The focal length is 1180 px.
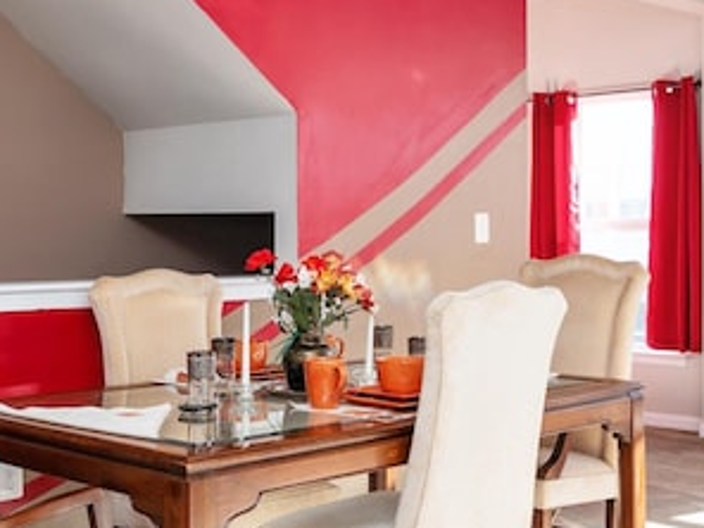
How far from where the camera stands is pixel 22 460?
2519 millimetres

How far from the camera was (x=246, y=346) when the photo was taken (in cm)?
279

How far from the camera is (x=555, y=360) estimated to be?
382 cm

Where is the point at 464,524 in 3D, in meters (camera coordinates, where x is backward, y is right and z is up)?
(-2.59, 0.24, -0.56)

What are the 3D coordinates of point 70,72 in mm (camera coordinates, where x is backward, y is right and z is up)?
(-4478, -1078, 733)

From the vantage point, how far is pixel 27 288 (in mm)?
3397

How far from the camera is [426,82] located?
457cm

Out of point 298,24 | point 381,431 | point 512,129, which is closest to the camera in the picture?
point 381,431

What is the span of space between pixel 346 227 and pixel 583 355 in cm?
100

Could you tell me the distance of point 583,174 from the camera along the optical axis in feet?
23.5

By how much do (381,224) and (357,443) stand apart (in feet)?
6.49

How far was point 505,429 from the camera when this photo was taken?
8.65 ft

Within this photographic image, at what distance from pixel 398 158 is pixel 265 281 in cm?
80

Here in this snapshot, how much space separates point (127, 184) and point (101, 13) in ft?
2.94

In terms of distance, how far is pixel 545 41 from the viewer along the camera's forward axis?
7.20 meters

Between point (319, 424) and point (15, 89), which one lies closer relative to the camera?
point (319, 424)

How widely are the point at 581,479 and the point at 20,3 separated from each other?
2.52m

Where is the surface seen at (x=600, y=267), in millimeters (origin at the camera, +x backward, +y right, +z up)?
(-3768, 794, -10)

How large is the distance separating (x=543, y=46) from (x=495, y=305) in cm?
498

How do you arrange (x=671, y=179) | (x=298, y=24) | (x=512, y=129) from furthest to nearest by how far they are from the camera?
1. (x=671, y=179)
2. (x=512, y=129)
3. (x=298, y=24)

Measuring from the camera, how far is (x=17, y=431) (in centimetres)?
252

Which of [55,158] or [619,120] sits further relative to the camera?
[619,120]

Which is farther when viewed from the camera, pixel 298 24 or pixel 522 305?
pixel 298 24
